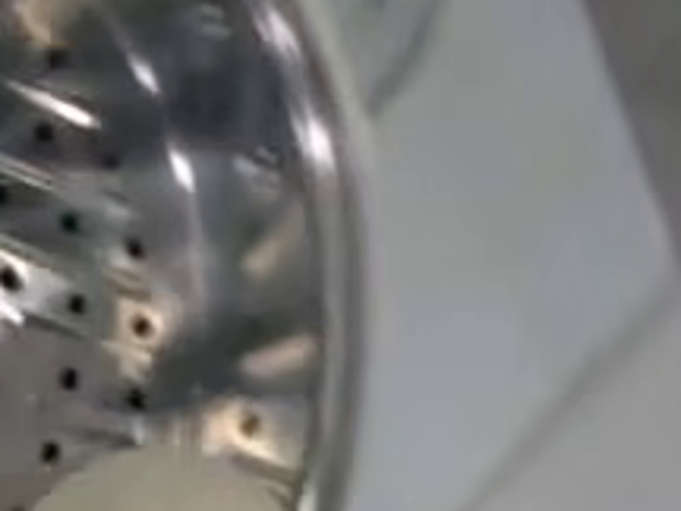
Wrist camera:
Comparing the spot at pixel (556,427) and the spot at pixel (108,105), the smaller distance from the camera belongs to the spot at pixel (108,105).
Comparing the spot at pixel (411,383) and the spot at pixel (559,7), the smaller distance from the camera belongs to the spot at pixel (411,383).
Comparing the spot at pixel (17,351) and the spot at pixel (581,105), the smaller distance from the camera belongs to the spot at pixel (17,351).
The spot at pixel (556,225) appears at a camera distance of 27 inches.
